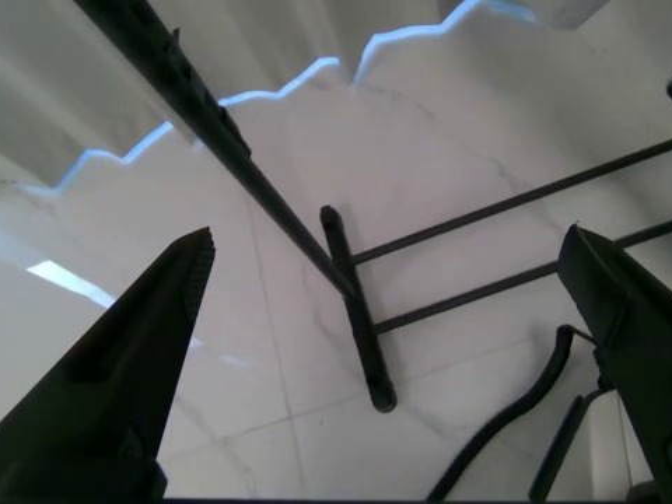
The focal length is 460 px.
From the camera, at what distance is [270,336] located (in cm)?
87.1

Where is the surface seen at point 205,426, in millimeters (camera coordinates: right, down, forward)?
(-237, 318, 834)

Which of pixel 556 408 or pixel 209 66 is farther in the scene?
pixel 209 66

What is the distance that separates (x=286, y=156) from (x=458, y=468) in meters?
0.72

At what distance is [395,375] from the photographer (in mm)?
778

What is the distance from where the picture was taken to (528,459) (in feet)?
2.20

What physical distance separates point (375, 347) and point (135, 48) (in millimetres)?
593

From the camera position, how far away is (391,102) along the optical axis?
3.321ft

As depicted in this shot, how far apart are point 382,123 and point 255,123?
0.32 metres

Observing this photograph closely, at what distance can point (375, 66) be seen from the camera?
3.494ft

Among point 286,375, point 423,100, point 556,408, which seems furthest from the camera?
point 423,100

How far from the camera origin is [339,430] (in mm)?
767

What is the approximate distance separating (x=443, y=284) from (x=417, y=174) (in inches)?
9.56

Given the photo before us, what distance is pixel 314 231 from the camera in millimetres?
937

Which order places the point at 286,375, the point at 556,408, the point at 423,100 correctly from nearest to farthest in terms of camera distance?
the point at 556,408 < the point at 286,375 < the point at 423,100

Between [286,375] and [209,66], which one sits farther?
[209,66]

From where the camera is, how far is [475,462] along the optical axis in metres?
0.69

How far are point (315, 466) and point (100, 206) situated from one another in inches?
31.96

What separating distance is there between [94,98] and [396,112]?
0.68m

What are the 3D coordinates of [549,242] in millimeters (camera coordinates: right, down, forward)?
(377, -16, 791)

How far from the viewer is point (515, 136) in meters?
0.89

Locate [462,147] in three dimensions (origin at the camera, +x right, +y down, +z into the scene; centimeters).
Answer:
(25.8, -21.2, 91.8)
